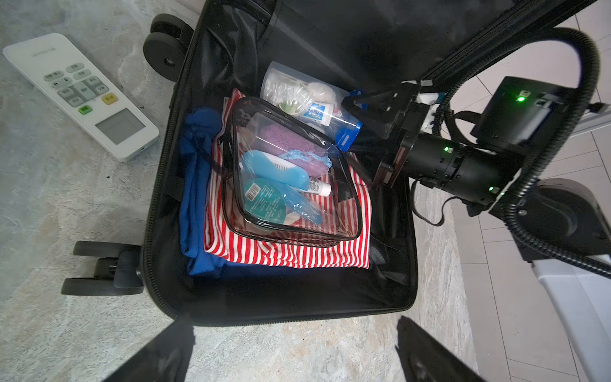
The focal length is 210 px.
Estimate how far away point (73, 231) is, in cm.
20.8
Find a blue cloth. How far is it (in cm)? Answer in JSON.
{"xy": [195, 198], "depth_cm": 19.7}
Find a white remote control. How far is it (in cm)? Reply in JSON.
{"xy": [79, 95], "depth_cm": 22.0}
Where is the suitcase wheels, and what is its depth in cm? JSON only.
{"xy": [106, 267], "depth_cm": 18.6}
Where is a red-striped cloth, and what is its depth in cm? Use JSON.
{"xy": [290, 258], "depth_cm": 25.4}
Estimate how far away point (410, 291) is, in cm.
32.5
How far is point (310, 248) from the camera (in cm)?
27.1
